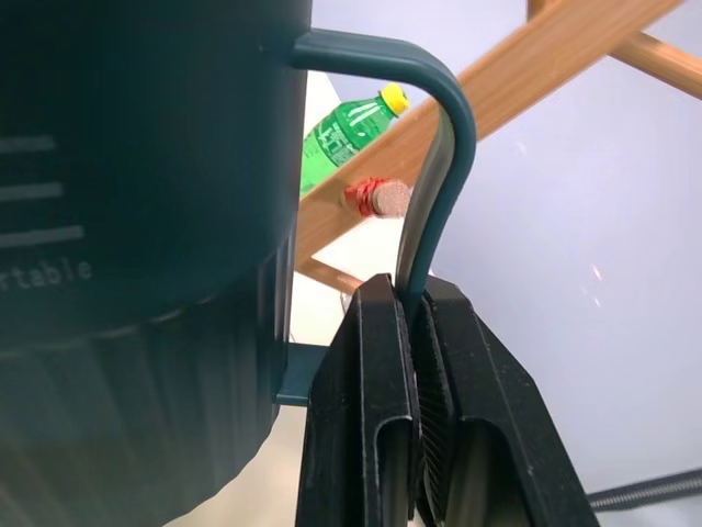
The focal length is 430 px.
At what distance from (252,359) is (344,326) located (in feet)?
0.07

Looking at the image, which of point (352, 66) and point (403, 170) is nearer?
point (352, 66)

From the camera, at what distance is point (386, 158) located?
175 mm

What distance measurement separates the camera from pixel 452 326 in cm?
7.2

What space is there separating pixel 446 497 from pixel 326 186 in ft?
0.45

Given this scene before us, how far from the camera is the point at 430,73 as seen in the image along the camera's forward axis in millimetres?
61

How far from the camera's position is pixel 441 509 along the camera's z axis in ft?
0.22

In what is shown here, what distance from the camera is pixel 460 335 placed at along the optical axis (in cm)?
7.0

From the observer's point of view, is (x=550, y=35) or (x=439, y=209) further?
(x=550, y=35)

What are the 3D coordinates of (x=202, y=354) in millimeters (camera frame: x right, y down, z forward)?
(-25, 16, 76)

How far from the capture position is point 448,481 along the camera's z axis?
64mm

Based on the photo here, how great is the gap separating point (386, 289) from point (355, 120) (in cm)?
35.0

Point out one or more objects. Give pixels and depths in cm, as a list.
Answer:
- red-tipped peg (380, 198): 17.8 cm

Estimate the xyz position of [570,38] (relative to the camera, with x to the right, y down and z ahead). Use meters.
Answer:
(0.076, -0.075, 0.143)

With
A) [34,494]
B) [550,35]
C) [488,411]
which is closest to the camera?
[488,411]

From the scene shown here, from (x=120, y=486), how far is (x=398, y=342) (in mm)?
67

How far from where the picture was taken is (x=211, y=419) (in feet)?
0.29

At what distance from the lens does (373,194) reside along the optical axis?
179mm
